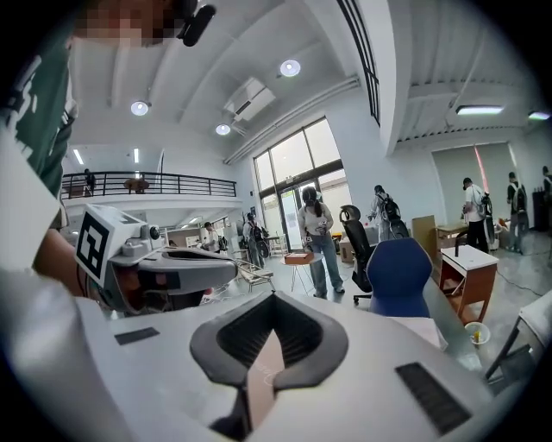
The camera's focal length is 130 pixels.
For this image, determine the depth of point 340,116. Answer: Roughly 286 cm.
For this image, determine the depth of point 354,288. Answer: Roughly 159 cm.
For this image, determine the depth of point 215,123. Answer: Roughly 370 cm.
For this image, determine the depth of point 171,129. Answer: Roughly 299 cm.
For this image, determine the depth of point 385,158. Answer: Roughly 241 cm.
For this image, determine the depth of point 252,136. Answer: Roughly 429 cm.
